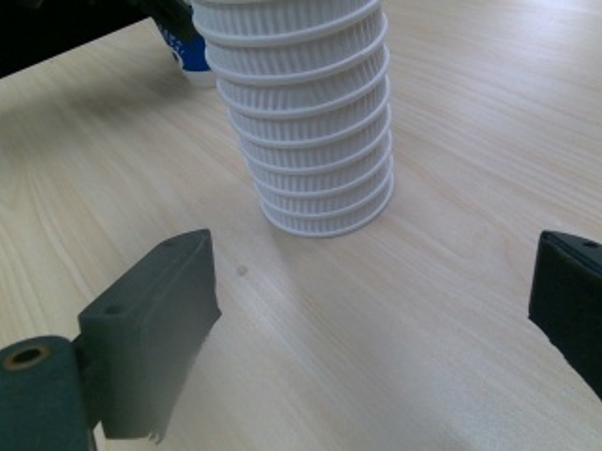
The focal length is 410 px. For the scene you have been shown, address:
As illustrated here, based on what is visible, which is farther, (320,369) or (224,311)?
(224,311)

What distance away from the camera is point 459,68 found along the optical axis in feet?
0.99

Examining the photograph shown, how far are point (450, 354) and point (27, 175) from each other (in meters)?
0.31

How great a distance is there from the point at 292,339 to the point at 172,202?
0.13 metres

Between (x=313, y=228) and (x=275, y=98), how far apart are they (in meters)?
0.07

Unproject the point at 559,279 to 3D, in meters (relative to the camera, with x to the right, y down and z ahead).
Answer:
(0.055, 0.011, 0.082)

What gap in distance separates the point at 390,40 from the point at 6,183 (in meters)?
0.32

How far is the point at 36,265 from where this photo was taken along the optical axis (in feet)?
0.80

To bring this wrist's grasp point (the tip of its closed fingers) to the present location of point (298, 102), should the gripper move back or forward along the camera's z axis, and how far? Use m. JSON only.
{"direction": "forward", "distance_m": 0.049}

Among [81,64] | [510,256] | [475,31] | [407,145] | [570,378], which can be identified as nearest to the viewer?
[570,378]

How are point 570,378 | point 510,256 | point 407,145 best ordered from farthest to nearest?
point 407,145 > point 510,256 > point 570,378

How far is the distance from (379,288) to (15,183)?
0.904 ft

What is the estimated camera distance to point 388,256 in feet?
0.65

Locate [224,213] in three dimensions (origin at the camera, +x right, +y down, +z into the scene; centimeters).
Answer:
(-4.4, -0.7, 24.4)

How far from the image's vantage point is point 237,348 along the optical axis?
0.600 ft

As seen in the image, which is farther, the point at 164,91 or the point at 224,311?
the point at 164,91

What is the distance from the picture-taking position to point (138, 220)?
0.25 metres

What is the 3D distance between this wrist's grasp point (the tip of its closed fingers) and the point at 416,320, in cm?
7.8

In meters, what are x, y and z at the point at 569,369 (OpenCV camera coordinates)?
(0.103, 0.055, 0.147)

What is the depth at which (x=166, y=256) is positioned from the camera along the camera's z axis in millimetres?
85

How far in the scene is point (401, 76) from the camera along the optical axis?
12.19 inches

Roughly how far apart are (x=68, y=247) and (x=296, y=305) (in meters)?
0.15

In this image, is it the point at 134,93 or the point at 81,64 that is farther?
the point at 81,64

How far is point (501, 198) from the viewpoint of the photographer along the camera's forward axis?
0.21 meters

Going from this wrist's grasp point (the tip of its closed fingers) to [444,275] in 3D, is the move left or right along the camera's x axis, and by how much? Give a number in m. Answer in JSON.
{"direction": "right", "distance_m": 0.049}

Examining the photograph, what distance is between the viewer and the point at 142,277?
0.253ft

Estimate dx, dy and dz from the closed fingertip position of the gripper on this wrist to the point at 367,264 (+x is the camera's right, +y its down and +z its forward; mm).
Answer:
(15, 10, 87)
